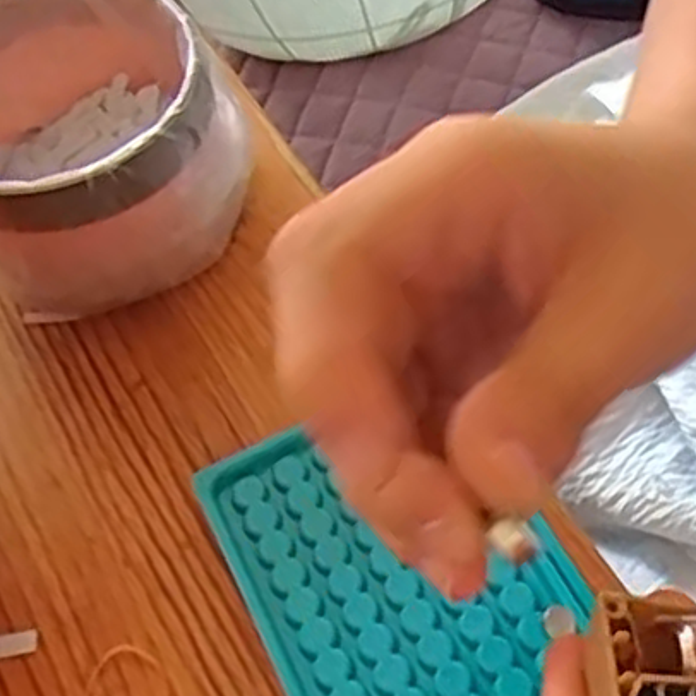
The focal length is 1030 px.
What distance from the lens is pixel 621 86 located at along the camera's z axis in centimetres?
48.9

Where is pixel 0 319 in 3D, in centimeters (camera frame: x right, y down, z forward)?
(-14.2, -1.3, 44.7)

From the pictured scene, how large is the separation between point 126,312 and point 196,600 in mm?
126

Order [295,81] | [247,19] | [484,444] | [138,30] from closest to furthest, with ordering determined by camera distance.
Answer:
[484,444], [138,30], [247,19], [295,81]

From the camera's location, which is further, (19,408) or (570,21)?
(570,21)

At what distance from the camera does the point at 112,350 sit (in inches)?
16.99

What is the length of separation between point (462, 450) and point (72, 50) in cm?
34.8

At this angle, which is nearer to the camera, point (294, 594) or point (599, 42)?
point (294, 594)

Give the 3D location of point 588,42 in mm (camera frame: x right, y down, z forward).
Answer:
(143, -183, 589)

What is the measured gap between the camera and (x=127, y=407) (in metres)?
0.418

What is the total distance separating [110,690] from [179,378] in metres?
0.117

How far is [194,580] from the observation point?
0.378 metres

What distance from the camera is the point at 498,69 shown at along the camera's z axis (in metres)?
0.600

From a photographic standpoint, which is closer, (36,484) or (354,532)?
(354,532)

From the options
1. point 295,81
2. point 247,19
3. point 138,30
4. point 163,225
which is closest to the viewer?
point 163,225

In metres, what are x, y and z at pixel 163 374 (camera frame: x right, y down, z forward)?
(-0.072, 0.010, 0.423)

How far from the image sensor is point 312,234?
6.14 inches

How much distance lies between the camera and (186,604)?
0.374 m

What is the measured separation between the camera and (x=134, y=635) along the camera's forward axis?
0.371 meters

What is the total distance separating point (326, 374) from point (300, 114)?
1.620ft

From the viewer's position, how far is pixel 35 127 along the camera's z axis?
0.466m

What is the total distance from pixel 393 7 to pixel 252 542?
32.1cm

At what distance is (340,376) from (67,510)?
27.5 cm
